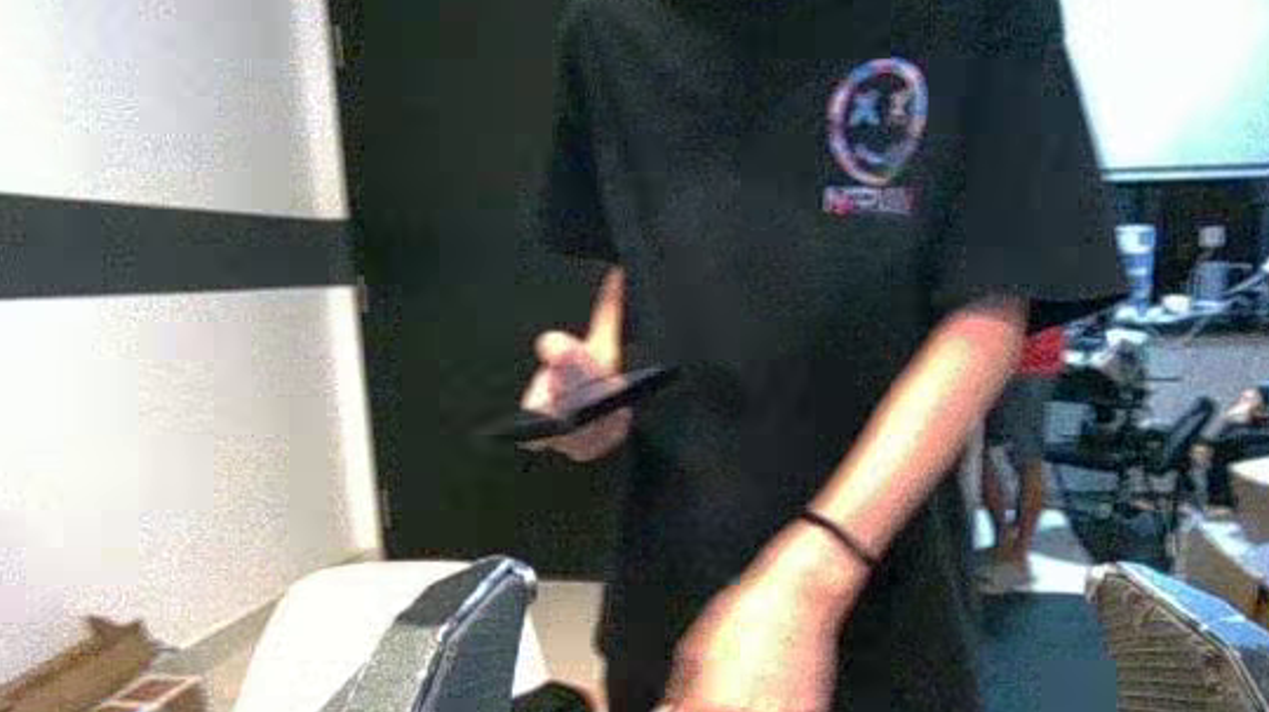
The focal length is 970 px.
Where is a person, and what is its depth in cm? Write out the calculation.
Position in the image: (844, 259)
Endpoints: (534, 351), (1021, 351)
Apparent size = 1021 − 534 = 487 px
Physical size ≈ 36.3 cm
Distance = focal length × physical size ÷ apparent size = 970 × 36.3 ÷ 487 = 72.3 cm
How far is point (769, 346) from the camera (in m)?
0.733
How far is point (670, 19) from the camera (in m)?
0.726
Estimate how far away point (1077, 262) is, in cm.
68.1
